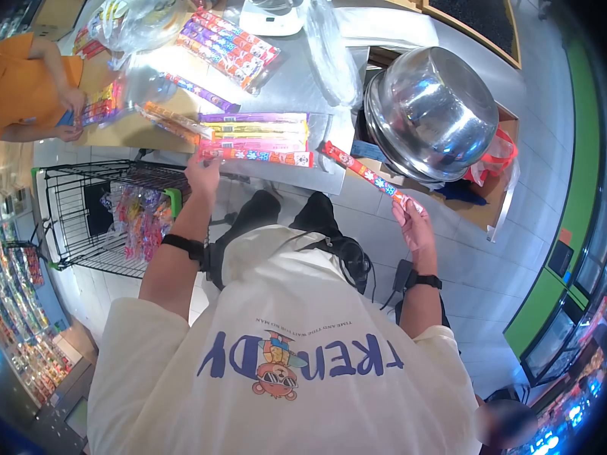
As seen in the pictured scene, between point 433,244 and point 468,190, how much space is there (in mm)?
448

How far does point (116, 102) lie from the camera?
0.504 m

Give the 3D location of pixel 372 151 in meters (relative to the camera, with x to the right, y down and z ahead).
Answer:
(0.204, -0.220, 0.632)

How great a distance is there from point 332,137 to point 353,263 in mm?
295

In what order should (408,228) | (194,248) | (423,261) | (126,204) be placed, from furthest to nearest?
1. (126,204)
2. (408,228)
3. (423,261)
4. (194,248)

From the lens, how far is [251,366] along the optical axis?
0.689 ft

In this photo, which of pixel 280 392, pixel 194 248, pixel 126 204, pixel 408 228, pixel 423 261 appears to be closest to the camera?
pixel 280 392

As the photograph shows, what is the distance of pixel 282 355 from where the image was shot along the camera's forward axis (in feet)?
0.795

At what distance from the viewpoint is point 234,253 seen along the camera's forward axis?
1.715 ft

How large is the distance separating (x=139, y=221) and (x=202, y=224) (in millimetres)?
584

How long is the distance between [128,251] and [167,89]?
2.342 feet

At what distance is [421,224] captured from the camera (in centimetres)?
50.5

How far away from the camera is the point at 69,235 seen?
2.301 feet

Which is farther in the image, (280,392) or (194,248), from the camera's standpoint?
(194,248)

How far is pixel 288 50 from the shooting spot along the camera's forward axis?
1.490ft

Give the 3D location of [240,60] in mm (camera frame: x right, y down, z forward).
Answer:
(-137, -394, 431)

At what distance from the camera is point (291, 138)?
519mm

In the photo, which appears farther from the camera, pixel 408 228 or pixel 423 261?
pixel 408 228

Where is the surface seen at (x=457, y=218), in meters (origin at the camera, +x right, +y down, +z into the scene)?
(1.093, -0.068, 1.393)

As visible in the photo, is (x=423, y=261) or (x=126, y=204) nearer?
(x=423, y=261)

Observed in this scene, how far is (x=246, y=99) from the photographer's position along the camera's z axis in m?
0.511

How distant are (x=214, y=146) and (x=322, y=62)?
13.18 inches

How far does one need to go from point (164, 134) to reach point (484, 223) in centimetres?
103.6
